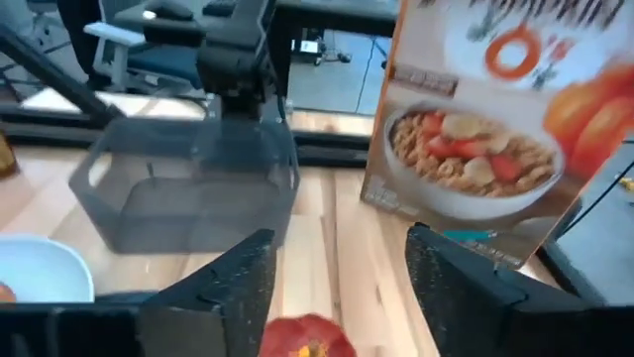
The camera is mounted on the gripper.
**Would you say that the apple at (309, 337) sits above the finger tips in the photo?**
No.

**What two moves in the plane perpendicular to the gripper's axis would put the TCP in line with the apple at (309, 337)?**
It's 1.3 cm to the left and 9.4 cm down.

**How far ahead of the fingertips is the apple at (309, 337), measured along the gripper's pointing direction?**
That'd be 4.5 cm.

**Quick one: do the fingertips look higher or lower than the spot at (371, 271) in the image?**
In the image, the fingertips appear higher than the spot at (371, 271).

